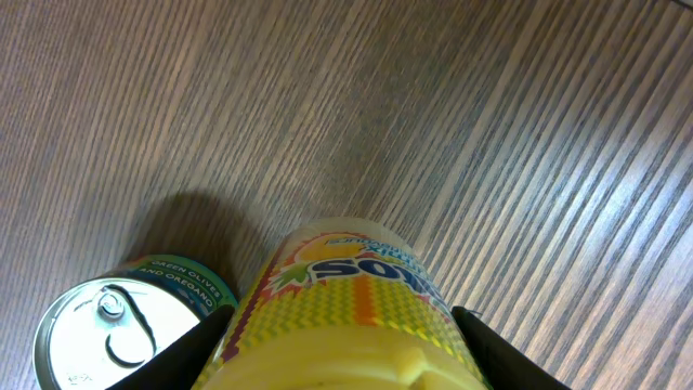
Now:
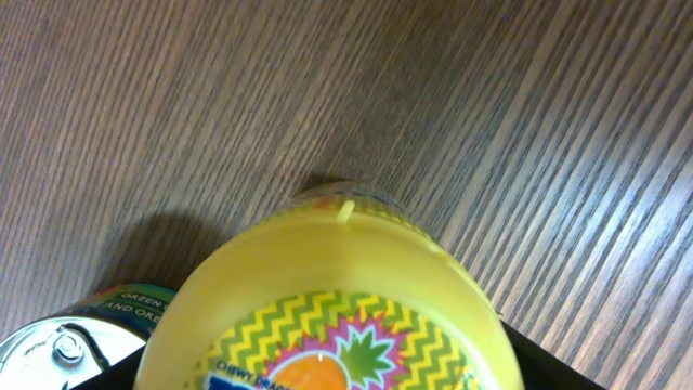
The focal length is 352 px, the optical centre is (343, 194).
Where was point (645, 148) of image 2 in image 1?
[607, 135]
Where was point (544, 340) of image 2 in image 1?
[517, 302]
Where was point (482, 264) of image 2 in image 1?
[464, 237]
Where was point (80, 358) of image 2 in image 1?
[121, 313]
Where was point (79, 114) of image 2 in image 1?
[109, 104]
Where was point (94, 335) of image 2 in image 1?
[133, 294]
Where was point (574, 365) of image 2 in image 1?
[543, 323]
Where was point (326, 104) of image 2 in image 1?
[328, 96]
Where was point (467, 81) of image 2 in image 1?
[452, 75]
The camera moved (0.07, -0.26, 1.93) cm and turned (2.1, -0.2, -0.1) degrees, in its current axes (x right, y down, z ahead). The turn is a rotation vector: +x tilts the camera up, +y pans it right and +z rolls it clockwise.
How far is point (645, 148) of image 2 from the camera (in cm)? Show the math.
In image 1: (607, 135)
Lens distortion: small
With the camera's turn undone = (607, 135) rotated by (-2.1, 0.2, 0.1) degrees = (608, 149)
Parallax in x = 608 - 645 = -37 px
Pixels from centre = 608 - 343 = 265 px
Depth = (focal length * move right - pixels from centre * move ahead) / parallax = (352 * 0.07 - 265 * 1.93) / (-37) = (24.64 - 511.45) / (-37) = -486.81 / (-37) = 13.2 cm
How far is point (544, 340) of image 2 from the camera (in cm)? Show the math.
In image 1: (517, 302)
Lens distortion: small
With the camera's turn undone = (517, 302) rotated by (-2.1, 0.2, 0.1) degrees = (520, 317)
Parallax in x = 520 - 544 = -24 px
Pixels from centre = 520 - 343 = 177 px
Depth = (focal length * move right - pixels from centre * move ahead) / parallax = (352 * 0.07 - 177 * 1.93) / (-24) = (24.64 - 341.61) / (-24) = -316.97 / (-24) = 13.2 cm
